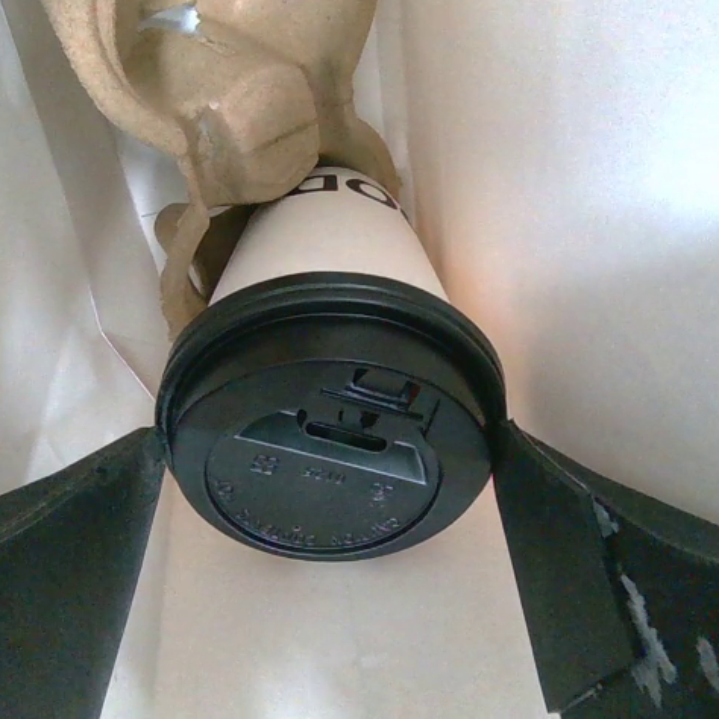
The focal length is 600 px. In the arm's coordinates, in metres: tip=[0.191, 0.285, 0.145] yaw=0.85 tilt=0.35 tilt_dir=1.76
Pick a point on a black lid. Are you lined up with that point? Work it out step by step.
Black lid: at (329, 404)
Spot straight below the gripper: (327, 438)
Offset right in the picture ≈ -0.002 m
Offset up in the picture ≈ 0.021 m
Picture right, in the arm's axes = (cos(yaw), sin(yaw)) = (cos(0.85), sin(0.85)) = (0.660, 0.751)
Picture up, in the arm's axes = (-sin(yaw), cos(yaw)) = (-0.751, 0.660)
Move = offset right * picture right + offset up * picture up = -0.002 * (0.660, 0.751) + 0.021 * (-0.751, 0.660) = (-0.017, 0.012) m
Target = tip + move = (0.191, 0.285) + (-0.017, 0.012) = (0.174, 0.297) m
Distance to move = sqrt((-0.017)^2 + 0.012^2) = 0.021 m
Lined up (within 0.02 m)? 0.021 >= 0.02, so no
